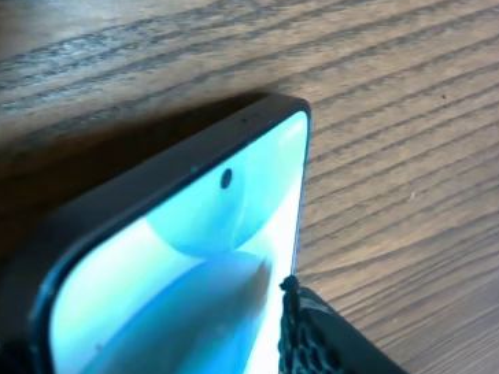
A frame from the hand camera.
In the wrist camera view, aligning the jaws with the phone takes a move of 1 centimeter left and 2 centimeters up.
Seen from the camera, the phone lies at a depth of 7 centimeters.
